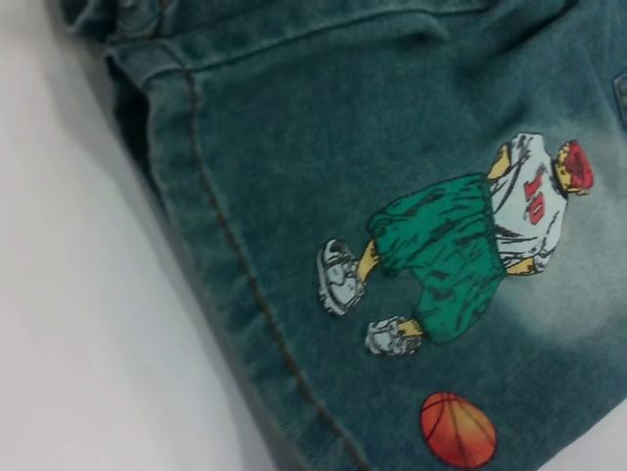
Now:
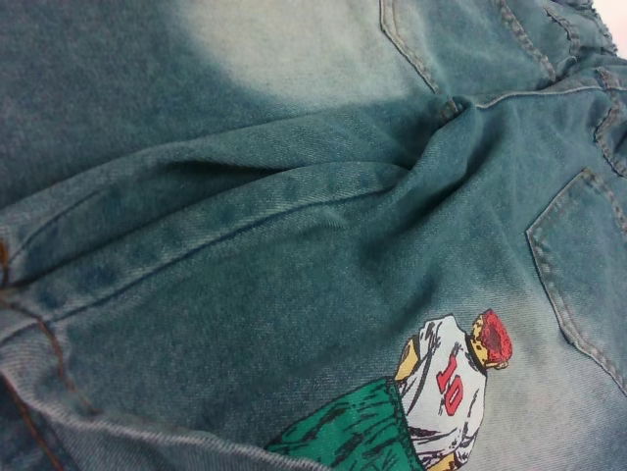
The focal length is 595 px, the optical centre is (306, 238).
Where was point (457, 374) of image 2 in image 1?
[541, 191]
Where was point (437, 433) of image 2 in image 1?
[520, 236]
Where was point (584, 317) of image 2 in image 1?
out of view
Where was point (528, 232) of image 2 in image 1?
[615, 81]
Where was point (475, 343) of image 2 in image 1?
[560, 168]
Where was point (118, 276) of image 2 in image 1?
[248, 41]
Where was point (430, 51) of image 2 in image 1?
out of view
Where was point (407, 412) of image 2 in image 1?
[495, 210]
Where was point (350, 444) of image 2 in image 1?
[443, 229]
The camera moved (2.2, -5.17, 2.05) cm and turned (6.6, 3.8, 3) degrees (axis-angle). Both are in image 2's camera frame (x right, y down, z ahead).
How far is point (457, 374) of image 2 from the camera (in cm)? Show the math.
Same point in image 1: (541, 191)
Lens distortion: small
Without the rotation = (541, 191) rotated by (-6.6, -3.8, -3) degrees = (495, 249)
Disparity in y = 249 - 374 = -125 px
Pixels from centre = 249 - 238 = 11 px
Depth = (focal length × move down - pixels from centre × move ahead) / disparity = (595 × (-5.17) - 11 × 2.05) / (-125) = (-3076.15 - 22.55) / (-125) = -3098.7 / (-125) = 24.8 cm
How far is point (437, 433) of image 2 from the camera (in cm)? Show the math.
Same point in image 1: (520, 236)
Lens distortion: small
Without the rotation = (520, 236) rotated by (-6.6, -3.8, -3) degrees = (479, 294)
Disparity in y = 294 - 433 = -139 px
Pixels from centre = 294 - 238 = 56 px
Depth = (focal length × move down - pixels from centre × move ahead) / disparity = (595 × (-5.17) - 56 × 2.05) / (-139) = (-3076.15 - 114.8) / (-139) = -3190.95 / (-139) = 23.0 cm
